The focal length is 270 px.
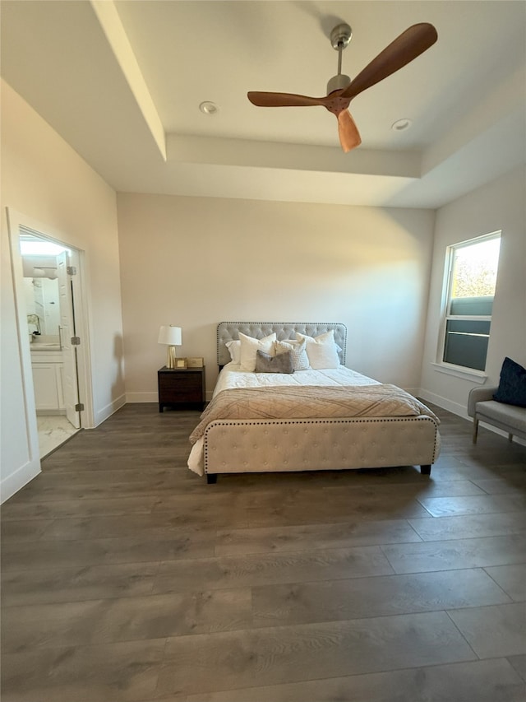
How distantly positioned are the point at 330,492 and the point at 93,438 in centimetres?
260

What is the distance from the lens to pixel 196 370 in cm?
388

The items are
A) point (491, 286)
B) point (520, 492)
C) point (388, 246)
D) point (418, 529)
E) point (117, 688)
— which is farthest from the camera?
point (388, 246)

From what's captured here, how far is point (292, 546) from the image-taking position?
1.65m

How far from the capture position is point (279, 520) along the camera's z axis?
6.12ft

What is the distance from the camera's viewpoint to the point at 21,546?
1.63 metres

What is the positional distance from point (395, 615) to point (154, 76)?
4.01 meters

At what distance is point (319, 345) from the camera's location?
3.94 metres

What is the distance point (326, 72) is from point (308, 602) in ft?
12.0

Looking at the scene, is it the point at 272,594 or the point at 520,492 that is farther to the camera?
the point at 520,492

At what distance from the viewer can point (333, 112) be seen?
6.73ft

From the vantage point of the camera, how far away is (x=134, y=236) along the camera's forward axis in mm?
4031

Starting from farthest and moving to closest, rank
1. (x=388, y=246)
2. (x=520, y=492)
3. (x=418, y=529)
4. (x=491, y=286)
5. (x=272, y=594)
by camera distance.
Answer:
1. (x=388, y=246)
2. (x=491, y=286)
3. (x=520, y=492)
4. (x=418, y=529)
5. (x=272, y=594)

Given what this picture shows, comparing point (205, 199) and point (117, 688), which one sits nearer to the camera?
point (117, 688)

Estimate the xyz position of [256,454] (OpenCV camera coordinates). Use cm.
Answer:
(-6, 85, 223)

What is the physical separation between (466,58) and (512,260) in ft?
6.88

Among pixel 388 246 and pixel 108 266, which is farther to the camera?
pixel 388 246

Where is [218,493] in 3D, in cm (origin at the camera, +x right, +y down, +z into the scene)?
(-35, 112, 214)

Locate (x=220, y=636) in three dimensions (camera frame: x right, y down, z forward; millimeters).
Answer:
(-185, 1245, 1189)

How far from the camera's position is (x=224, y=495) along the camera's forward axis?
2.11 meters

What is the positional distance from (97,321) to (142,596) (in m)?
3.04

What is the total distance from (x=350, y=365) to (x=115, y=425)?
11.8 ft

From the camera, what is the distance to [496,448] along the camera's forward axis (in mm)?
2902
